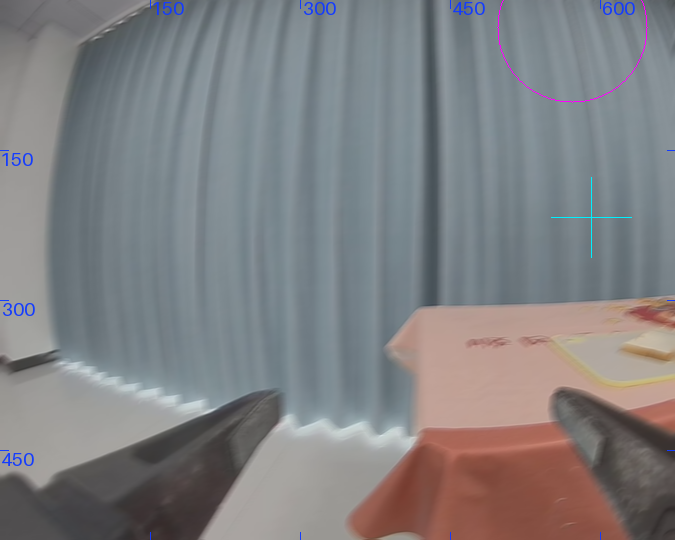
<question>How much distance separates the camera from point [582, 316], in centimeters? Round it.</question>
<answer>Roughly 50cm</answer>
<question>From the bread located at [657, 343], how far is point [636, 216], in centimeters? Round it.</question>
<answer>Roughly 99cm</answer>
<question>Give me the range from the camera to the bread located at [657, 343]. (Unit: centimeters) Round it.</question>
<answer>Roughly 25cm</answer>
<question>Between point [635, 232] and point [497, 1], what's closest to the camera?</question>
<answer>Point [635, 232]</answer>
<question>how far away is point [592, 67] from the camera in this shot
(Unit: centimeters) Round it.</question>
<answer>Roughly 81cm</answer>
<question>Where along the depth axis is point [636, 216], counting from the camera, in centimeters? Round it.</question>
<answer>Roughly 78cm</answer>
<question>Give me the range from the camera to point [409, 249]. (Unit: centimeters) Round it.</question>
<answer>Roughly 110cm</answer>
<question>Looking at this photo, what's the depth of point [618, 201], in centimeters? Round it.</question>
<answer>Roughly 81cm</answer>
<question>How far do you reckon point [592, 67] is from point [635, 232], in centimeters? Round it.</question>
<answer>Roughly 81cm</answer>
